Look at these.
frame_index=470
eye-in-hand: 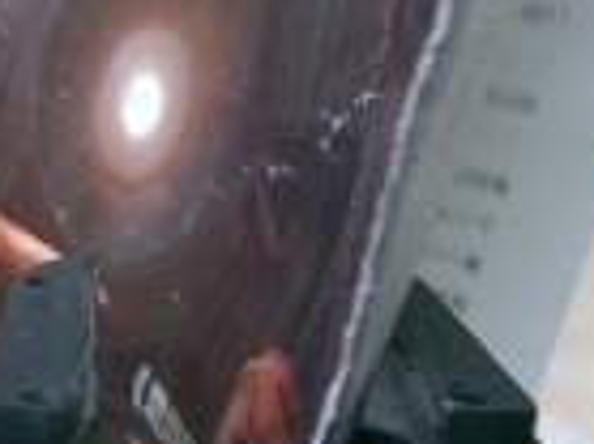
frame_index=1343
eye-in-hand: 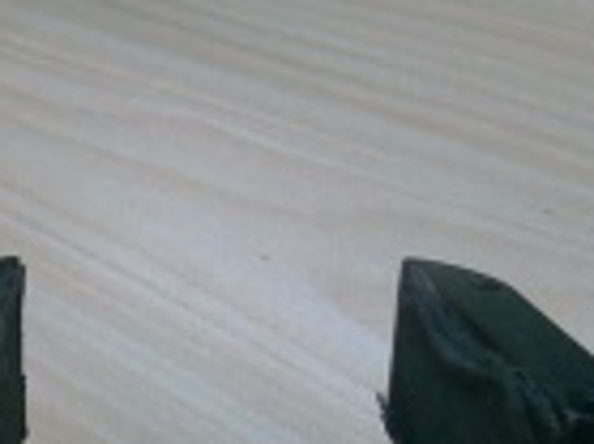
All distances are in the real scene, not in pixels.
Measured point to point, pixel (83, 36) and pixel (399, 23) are 3.3 in apart.
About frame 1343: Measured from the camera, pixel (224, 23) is 10.0 in away.
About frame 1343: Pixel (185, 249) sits 8.0 in from the camera.
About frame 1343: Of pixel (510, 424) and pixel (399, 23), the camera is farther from pixel (399, 23).
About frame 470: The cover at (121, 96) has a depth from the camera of 4.6 in.
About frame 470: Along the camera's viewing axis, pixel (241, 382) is 4.1 in out.
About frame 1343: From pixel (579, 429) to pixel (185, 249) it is 5.5 in.
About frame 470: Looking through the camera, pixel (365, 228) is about 3.3 in away.
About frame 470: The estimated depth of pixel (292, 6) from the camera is 3.6 in.
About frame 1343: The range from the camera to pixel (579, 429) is 2.8 in.
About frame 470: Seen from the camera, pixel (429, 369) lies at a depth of 3.2 in.
